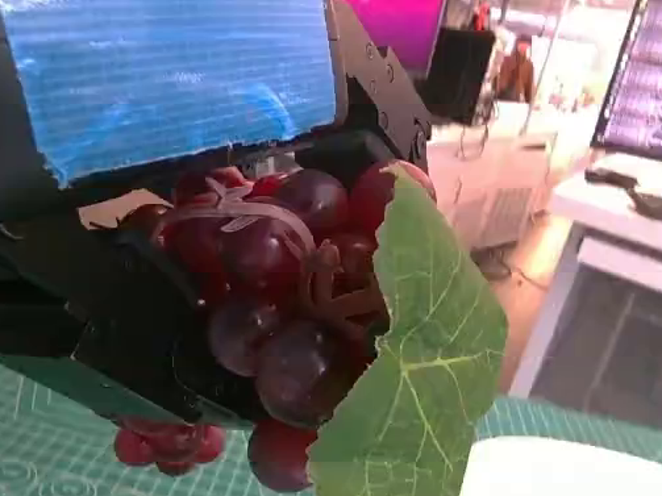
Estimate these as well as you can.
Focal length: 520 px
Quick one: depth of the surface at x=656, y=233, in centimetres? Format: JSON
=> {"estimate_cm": 104.9}
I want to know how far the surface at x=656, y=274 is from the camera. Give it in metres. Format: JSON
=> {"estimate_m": 1.069}
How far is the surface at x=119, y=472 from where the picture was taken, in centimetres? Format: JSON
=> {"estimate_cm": 28.3}
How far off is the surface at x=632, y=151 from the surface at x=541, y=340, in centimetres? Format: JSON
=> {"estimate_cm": 59.5}
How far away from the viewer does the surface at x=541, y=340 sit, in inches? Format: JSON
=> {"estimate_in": 58.7}
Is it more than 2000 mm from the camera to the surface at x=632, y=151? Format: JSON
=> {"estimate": false}
